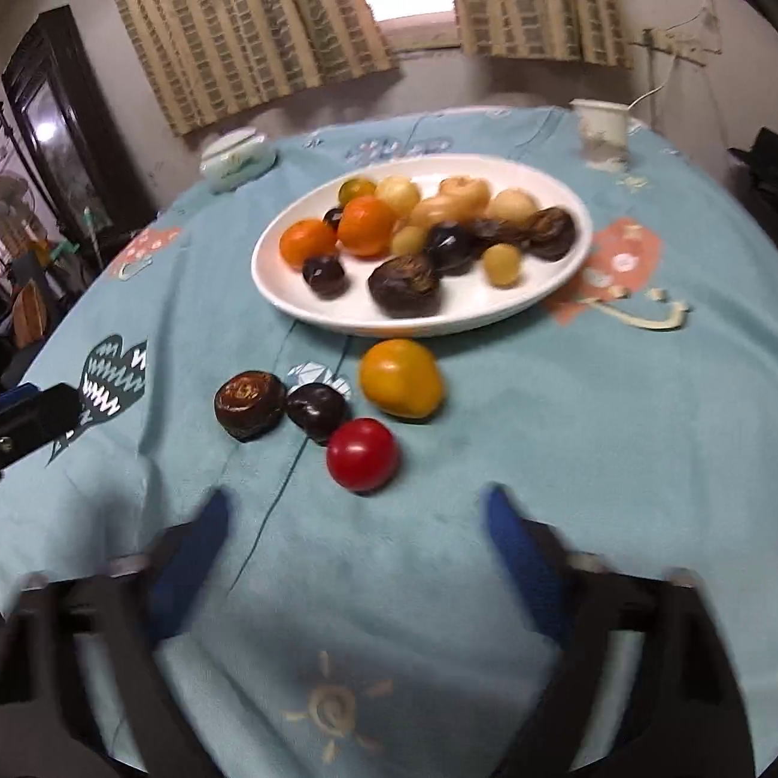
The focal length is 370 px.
(1) To end up at the red cherry tomato at column 362, row 458, should the paper cup at column 605, row 122 be nudged left or right? Answer in JSON.
Solution: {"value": "left"}
(2) can you tell me if the paper cup at column 605, row 122 is down or up from the light blue patterned cloth at column 665, row 449 in the picture? Answer in JSON.
Solution: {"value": "up"}
(3) Assuming the red cherry tomato at column 362, row 458 stays put, should the paper cup at column 605, row 122 be carried down or up in the picture to reach it? Answer in JSON.
Solution: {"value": "down"}
(4) Which horizontal direction in the frame leads the light blue patterned cloth at column 665, row 449 to the red cherry tomato at column 362, row 458? Answer in JSON.
Solution: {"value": "left"}
(5) Judging by depth from the camera, is the light blue patterned cloth at column 665, row 449 farther or closer than the paper cup at column 605, row 122? Answer in JSON.
Solution: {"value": "closer"}
(6) When the paper cup at column 605, row 122 is moved over to the red cherry tomato at column 362, row 458, does it end up farther from the camera or closer to it? Answer in JSON.
Solution: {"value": "closer"}
(7) Estimate the width of the red cherry tomato at column 362, row 458: is it below 6.6 centimetres? Answer in JSON.
Solution: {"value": true}
